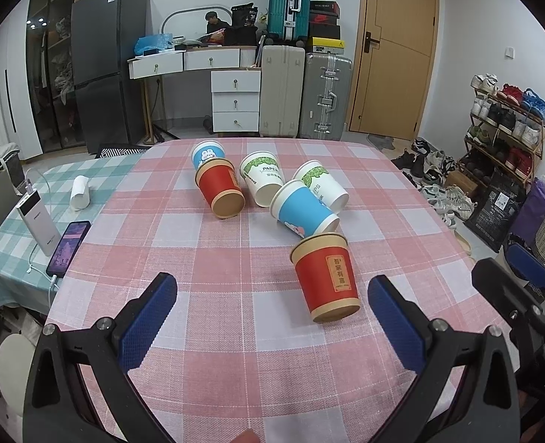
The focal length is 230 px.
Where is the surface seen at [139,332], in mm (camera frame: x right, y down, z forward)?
(-52, 45, 72)

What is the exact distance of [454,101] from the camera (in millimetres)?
1561

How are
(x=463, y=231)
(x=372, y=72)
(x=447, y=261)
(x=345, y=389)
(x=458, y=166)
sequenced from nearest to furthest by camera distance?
(x=345, y=389) → (x=447, y=261) → (x=463, y=231) → (x=458, y=166) → (x=372, y=72)

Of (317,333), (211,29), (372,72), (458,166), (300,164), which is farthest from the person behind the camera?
(372,72)

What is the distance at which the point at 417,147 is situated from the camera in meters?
1.878

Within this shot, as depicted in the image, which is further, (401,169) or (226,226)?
(401,169)

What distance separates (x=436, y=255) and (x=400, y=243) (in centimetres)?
7.6

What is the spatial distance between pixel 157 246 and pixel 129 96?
1.731 meters

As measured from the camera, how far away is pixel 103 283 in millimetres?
252

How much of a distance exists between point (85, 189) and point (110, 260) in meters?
0.388

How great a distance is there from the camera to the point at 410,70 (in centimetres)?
169.6

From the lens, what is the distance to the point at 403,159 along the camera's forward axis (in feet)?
5.013

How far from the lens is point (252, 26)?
1.147m

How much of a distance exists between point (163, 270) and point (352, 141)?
2035mm

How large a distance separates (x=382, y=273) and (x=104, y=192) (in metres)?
0.725

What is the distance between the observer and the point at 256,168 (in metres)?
0.385

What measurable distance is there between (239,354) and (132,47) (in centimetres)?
207.3

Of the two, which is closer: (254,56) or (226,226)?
(226,226)

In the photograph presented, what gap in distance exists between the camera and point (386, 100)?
1929 mm

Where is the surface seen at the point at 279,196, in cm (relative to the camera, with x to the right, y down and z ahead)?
(1.0, -3.5, 32.6)

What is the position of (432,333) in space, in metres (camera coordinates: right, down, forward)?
(0.060, 0.043, 0.063)

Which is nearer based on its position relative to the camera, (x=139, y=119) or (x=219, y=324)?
(x=219, y=324)

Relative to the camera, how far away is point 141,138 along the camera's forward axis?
5.483ft
